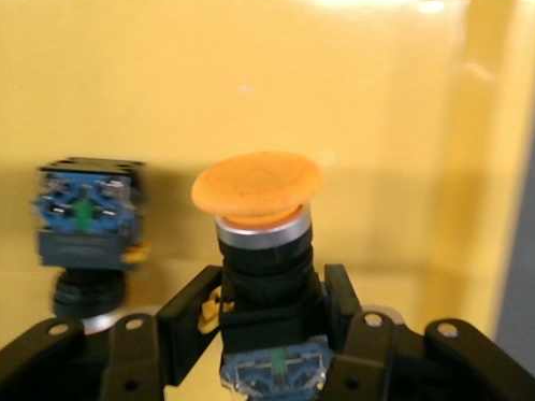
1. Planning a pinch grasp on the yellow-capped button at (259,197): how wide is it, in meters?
0.04 m
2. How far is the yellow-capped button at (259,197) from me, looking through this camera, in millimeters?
122 mm
